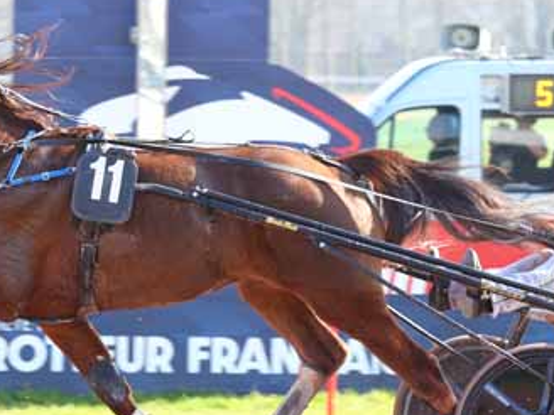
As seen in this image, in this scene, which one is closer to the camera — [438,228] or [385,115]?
[438,228]

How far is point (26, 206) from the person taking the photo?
13995mm

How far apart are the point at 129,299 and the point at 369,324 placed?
1053 millimetres

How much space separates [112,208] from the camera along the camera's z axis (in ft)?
45.3

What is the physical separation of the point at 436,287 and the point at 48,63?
812cm

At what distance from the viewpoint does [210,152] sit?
14501 millimetres

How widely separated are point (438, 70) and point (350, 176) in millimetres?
14202

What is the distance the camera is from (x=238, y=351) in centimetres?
2041

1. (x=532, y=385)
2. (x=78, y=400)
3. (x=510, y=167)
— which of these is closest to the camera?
(x=532, y=385)

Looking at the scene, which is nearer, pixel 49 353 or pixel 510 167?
pixel 49 353

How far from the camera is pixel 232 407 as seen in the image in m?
19.9

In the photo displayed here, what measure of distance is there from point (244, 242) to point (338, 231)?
1.82ft

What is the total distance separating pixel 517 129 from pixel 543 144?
270mm

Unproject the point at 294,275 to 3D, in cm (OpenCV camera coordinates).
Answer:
(8, 30, 1421)

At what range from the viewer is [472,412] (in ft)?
44.4

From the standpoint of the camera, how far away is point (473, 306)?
13853 millimetres

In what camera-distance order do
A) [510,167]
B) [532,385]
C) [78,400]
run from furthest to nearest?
[510,167]
[78,400]
[532,385]

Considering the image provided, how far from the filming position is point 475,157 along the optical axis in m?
28.7

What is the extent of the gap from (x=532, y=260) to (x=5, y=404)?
6.36 meters

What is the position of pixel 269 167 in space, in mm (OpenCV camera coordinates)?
(-34, -176, 14432)

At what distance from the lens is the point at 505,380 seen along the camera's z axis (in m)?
13.7

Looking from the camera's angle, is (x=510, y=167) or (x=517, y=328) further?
(x=510, y=167)

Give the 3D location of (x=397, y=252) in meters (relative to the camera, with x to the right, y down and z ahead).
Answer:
(0.51, 0.19, 13.87)
